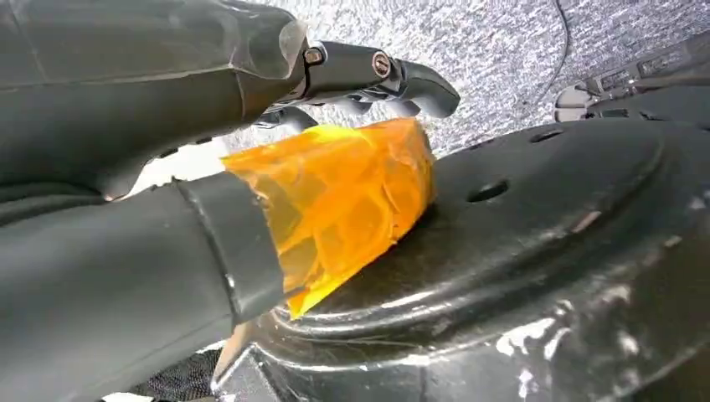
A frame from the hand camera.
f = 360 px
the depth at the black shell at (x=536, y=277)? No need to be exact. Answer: about 2 inches
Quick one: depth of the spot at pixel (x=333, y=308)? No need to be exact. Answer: about 3 inches
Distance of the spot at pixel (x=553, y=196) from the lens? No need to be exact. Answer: about 3 inches
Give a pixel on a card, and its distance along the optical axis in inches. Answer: not in the image
